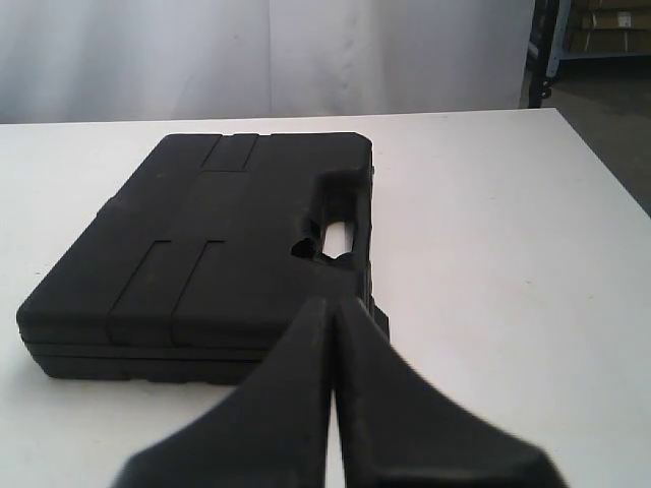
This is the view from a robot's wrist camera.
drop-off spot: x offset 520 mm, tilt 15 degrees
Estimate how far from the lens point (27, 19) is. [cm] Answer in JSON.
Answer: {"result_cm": 77.8}
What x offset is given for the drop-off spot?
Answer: 520 mm
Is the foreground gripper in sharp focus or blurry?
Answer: Blurry
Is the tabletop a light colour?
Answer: Yes, the tabletop is white.
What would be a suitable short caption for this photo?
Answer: Black case on a white table
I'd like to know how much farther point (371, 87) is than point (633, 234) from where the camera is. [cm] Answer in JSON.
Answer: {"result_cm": 36.3}
